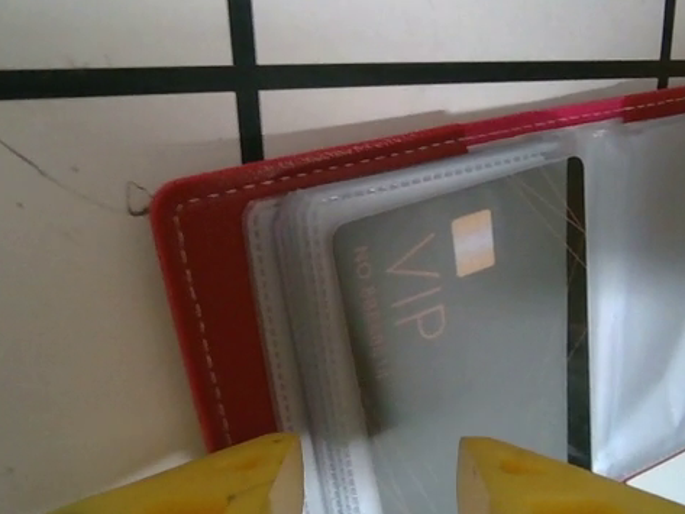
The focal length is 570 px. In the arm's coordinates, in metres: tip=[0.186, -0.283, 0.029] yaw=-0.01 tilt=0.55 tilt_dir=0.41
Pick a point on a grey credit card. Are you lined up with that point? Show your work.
Grey credit card: at (469, 338)
Where the gripper would land: (356, 437)
Error right in the image ≈ 0.023 m
Error up in the image ≈ 0.014 m
Image right, in the arm's axes = (cos(yaw), sin(yaw)) = (cos(-0.01), sin(-0.01)) = (1.000, -0.010)
Image up, in the arm's axes = (-sin(yaw), cos(yaw)) = (0.010, 1.000)
Move = error right · image right + error up · image up = 0.023 · (1.000, -0.010) + 0.014 · (0.010, 1.000) = (0.023, 0.014) m
New position = tip + move = (0.186, -0.283) + (0.023, 0.014) = (0.209, -0.269) m
Length of the move = √(0.023² + 0.014²) = 0.027 m
Lined up (within 0.02 m)? 0.027 ≥ 0.02, so no
